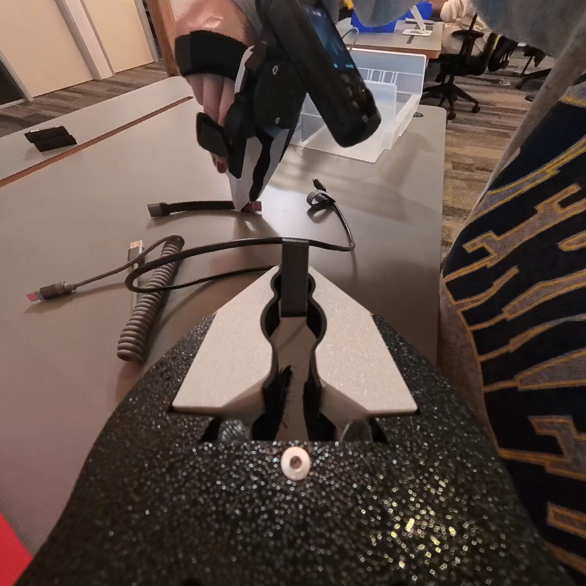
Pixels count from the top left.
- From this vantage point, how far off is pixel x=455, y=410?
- About 0.064 m.
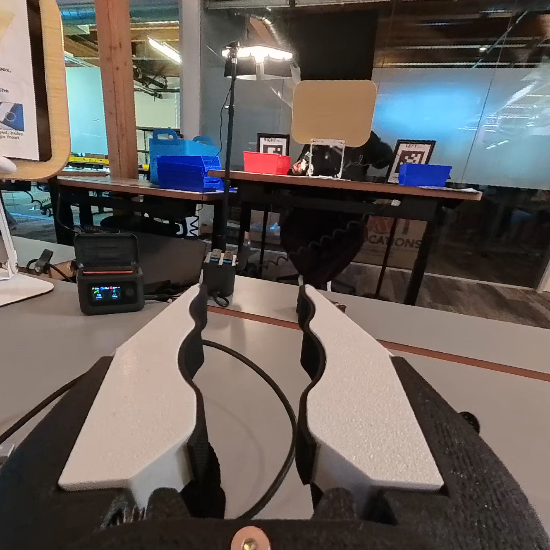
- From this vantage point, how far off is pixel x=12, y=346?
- About 0.309 m.
